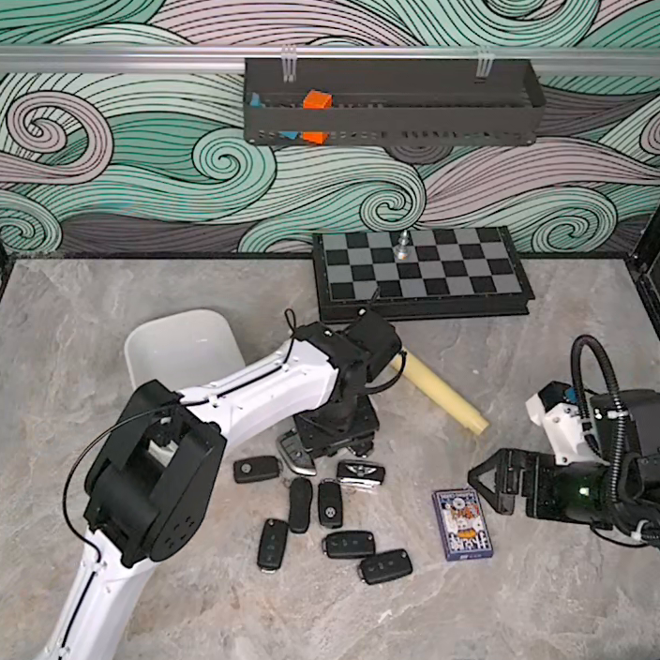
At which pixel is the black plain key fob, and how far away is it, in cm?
(301, 488), 93.6 cm
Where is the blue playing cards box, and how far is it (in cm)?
(459, 512), 90.3 cm
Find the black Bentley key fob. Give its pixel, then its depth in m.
(351, 472), 0.952 m
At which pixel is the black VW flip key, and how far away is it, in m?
(332, 501), 0.925 m
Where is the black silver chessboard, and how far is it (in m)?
(380, 274), 1.163 m
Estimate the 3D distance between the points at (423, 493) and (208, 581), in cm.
31.3
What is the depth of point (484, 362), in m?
1.089
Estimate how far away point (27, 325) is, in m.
1.142
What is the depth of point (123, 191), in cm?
118.7
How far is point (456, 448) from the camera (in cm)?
99.0
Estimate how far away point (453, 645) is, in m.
0.818
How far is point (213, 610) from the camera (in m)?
0.844
